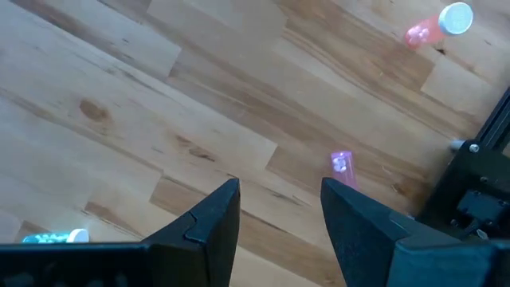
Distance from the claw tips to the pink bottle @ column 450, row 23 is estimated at 0.231 m.
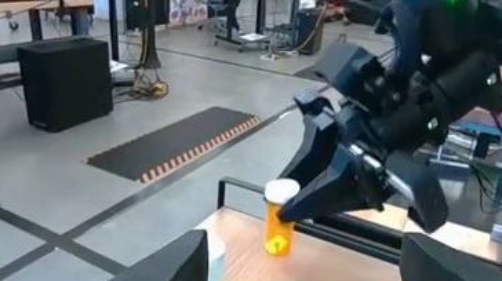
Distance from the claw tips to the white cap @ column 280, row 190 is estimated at 0.255 m.
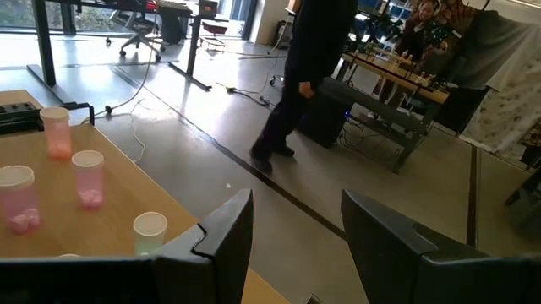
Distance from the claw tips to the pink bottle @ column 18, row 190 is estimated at 0.254 m.
